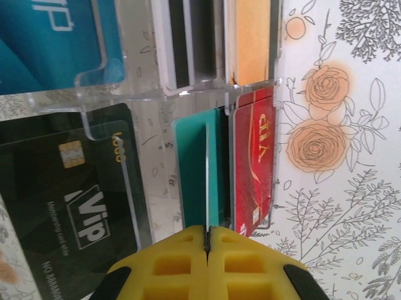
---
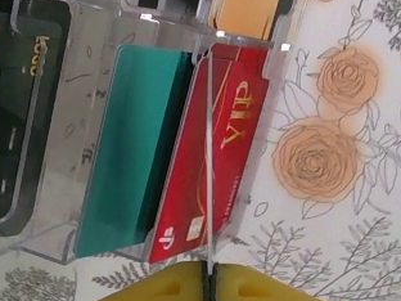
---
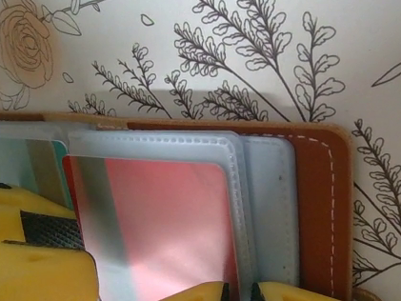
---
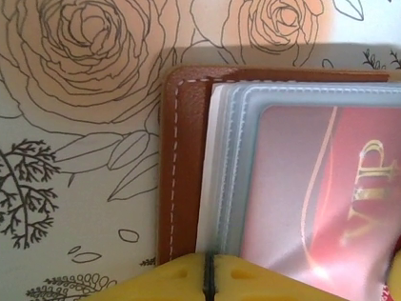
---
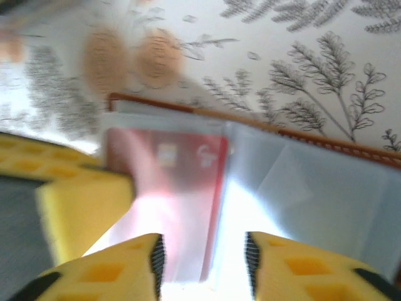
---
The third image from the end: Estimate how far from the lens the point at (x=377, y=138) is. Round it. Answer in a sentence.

That's 7 centimeters.

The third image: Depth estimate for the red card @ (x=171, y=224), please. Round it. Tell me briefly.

Roughly 10 centimeters.

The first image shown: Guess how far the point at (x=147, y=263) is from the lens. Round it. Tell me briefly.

About 7 centimeters.

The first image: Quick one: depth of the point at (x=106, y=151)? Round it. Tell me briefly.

Estimated at 11 centimeters.

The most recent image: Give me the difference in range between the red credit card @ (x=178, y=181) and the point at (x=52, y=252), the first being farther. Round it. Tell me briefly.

Around 3 centimeters, I think.

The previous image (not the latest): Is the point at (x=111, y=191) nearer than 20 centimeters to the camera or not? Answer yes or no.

Yes

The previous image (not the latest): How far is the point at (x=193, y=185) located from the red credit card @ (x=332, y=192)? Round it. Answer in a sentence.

It comes to 4 centimeters.

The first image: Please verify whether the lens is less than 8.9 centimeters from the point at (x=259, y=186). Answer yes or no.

No

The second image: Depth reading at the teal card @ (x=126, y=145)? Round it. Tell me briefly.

19 centimeters.

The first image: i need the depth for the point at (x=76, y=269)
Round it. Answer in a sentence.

The camera is 12 centimeters from the point at (x=76, y=269).

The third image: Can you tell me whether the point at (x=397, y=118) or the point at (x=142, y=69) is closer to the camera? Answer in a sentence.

The point at (x=397, y=118) is closer to the camera.

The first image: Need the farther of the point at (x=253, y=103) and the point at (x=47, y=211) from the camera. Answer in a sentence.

The farther one is the point at (x=253, y=103).

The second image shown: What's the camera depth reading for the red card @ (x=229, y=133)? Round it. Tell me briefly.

21 centimeters or so.

